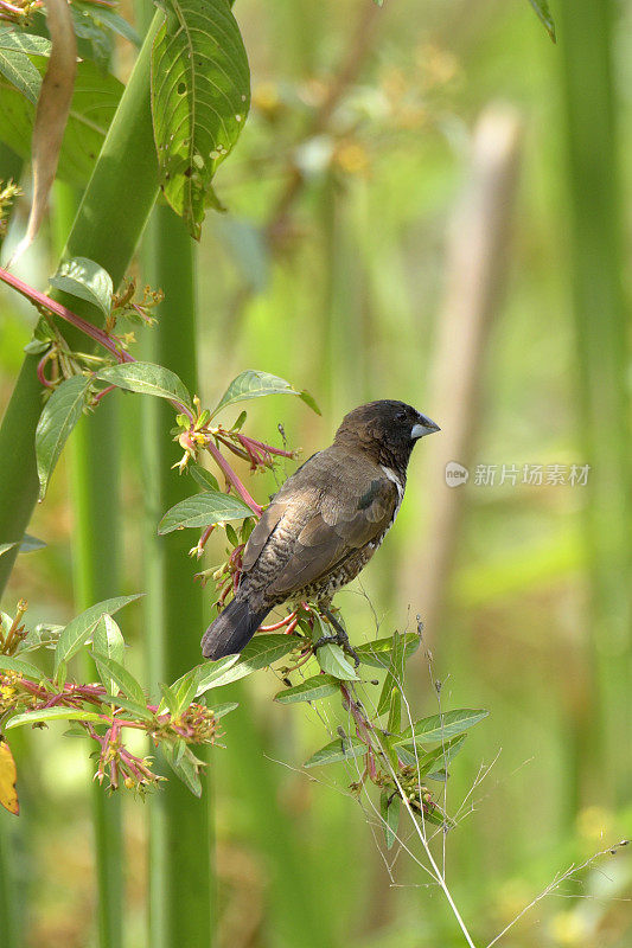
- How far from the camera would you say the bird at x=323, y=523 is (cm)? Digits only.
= 48.1
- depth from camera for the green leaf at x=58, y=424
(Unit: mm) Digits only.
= 382
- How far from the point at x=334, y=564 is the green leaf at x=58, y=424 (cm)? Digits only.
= 12.5
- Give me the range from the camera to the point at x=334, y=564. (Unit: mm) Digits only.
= 480
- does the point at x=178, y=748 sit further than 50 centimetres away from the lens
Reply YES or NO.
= NO
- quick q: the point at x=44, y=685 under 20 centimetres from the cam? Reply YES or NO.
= NO
